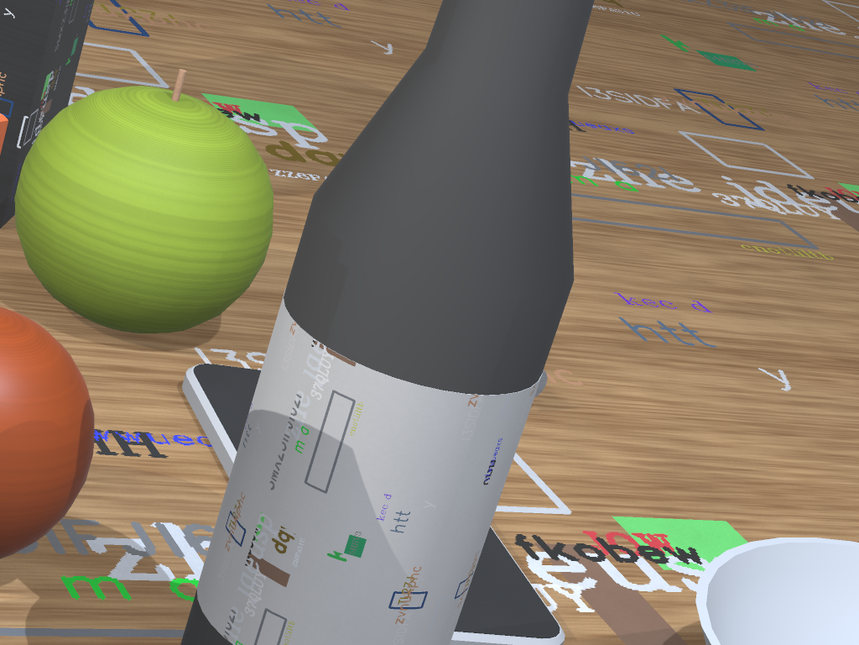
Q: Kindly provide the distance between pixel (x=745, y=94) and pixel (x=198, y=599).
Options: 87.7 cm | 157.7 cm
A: 87.7 cm
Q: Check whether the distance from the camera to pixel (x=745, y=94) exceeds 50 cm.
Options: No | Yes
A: Yes
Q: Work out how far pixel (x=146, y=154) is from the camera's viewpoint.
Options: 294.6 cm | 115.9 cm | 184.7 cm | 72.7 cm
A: 72.7 cm
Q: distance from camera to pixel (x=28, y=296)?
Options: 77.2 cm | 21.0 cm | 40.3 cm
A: 77.2 cm
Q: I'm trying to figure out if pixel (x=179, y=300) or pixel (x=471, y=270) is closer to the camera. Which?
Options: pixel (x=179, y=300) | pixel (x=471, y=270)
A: pixel (x=471, y=270)
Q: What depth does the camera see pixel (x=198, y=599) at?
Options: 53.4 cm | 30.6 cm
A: 53.4 cm
